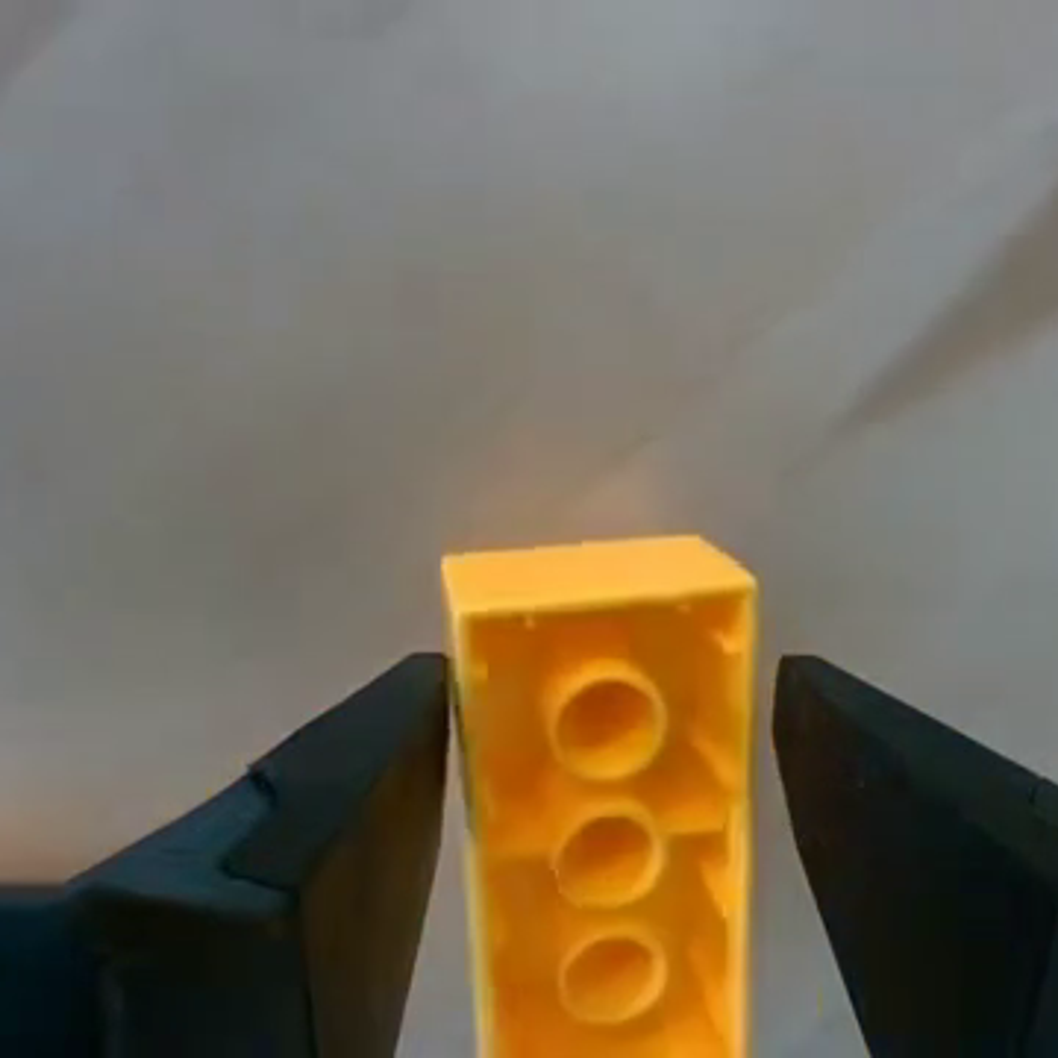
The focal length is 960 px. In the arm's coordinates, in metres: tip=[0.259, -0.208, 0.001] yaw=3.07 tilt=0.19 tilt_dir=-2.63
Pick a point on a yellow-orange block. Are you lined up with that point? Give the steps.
Yellow-orange block: at (598, 800)
Going straight down, the gripper lands at: (628, 704)
Offset right in the image ≈ -0.006 m
Offset up in the image ≈ -0.005 m
Image right, in the arm's axes = (cos(yaw), sin(yaw)) = (cos(3.07), sin(3.07)) = (-0.997, 0.072)
Image up, in the arm's axes = (-sin(yaw), cos(yaw)) = (-0.072, -0.997)
Move = offset right · image right + offset up · image up = -0.006 · (-0.997, 0.072) + (-0.005) · (-0.072, -0.997) = (0.006, 0.005) m
New position = tip + move = (0.259, -0.208) + (0.006, 0.005) = (0.265, -0.203) m
Length of the move = √(0.006² + 0.005²) = 0.008 m
Lined up (within 0.02 m)? 0.008 < 0.02, so yes
